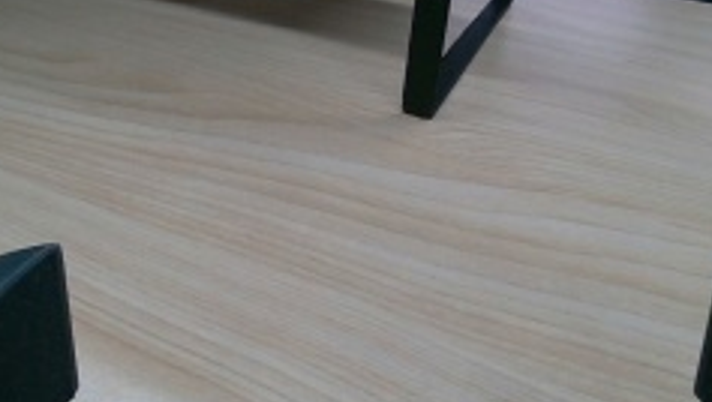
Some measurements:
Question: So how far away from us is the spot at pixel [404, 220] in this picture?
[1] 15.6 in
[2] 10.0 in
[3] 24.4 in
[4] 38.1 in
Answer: 2

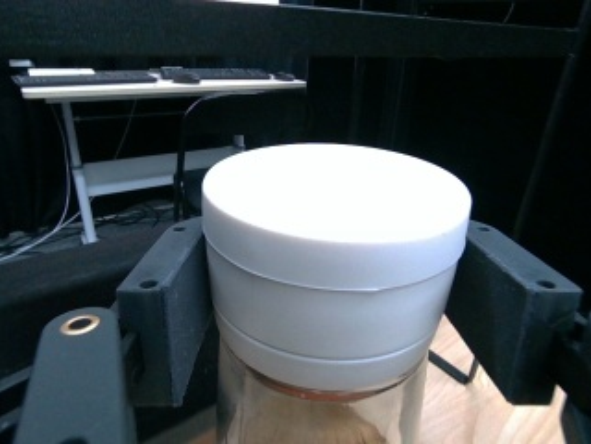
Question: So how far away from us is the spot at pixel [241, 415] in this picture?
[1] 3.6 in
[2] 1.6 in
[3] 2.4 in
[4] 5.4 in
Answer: 1

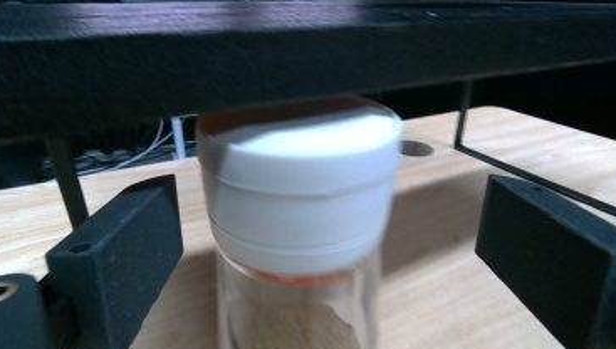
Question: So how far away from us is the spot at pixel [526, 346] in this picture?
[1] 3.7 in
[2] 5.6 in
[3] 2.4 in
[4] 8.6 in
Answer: 4

